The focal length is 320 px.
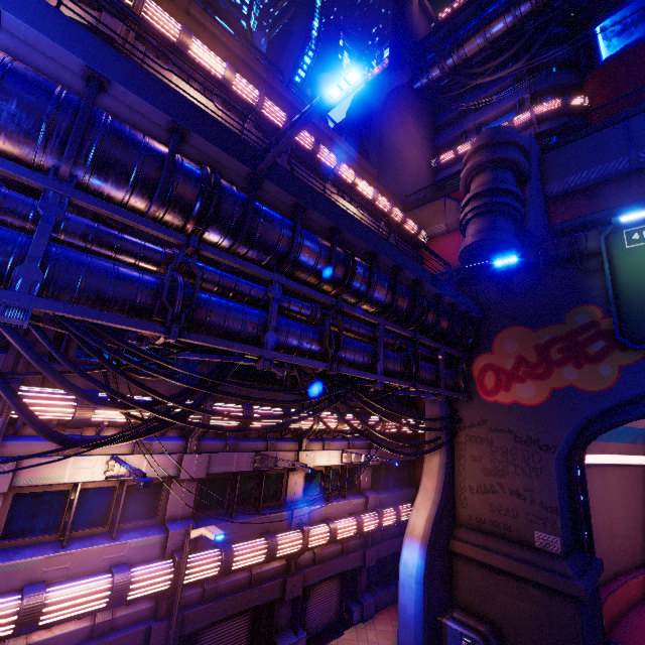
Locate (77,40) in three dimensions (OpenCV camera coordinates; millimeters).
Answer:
(-4355, -4998, 5723)

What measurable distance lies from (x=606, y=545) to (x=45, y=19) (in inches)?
1275

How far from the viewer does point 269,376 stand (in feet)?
47.1

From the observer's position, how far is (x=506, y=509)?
49.6ft

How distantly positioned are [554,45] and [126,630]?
49104 millimetres

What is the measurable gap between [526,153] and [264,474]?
66.9 feet

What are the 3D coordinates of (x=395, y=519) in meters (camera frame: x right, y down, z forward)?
(3.91, 10.54, 17.25)

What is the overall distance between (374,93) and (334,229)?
24.2 metres

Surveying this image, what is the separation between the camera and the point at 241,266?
8.40 m

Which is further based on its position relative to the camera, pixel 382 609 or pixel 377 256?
pixel 382 609

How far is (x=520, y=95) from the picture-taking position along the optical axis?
29969mm

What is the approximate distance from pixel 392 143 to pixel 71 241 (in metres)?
29.5

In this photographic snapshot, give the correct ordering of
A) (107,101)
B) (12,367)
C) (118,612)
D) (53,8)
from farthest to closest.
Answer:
(118,612)
(12,367)
(107,101)
(53,8)

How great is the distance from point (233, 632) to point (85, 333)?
488 inches

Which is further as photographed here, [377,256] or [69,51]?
[377,256]

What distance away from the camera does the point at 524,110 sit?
96.2 feet

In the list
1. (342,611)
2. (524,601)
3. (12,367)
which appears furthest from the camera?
(342,611)

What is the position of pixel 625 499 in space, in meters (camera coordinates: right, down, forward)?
(21.06, 12.30, 22.42)

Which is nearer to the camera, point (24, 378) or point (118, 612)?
point (24, 378)

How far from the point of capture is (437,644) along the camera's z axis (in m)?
14.1

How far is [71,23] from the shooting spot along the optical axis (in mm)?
5691

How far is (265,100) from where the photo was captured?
14641 millimetres

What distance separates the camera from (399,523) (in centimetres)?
1855
